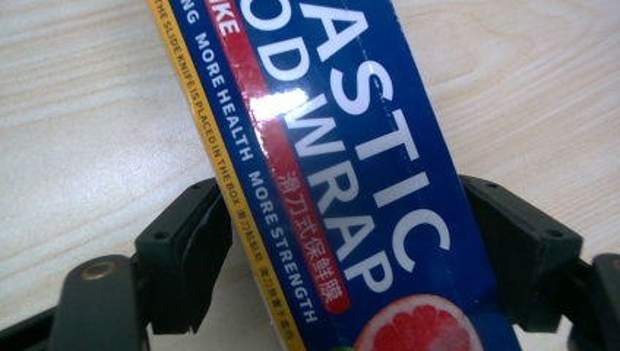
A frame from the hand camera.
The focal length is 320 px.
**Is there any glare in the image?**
Yes, a bright spot on the packaging

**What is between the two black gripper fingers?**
The blue box

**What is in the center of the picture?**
A box of plastic food wrap

**Is the separation between the spot at pixel column 549, row 120 and the camera under 10 centimeters? Reply YES or NO.**
NO

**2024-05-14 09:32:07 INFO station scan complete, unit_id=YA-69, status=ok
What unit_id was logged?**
YA-69

**Depth comparison between the spot at pixel column 338, row 266 and the spot at pixel column 433, row 98: which is farther?**
spot at pixel column 433, row 98

**Judge whether the box located at column 351, row 146 lies more than 9.5 centimeters away from the camera. Reply YES or NO.**
NO

**what depth is the spot at pixel column 206, row 88 at
In cm, please. Just the number.**
6.0

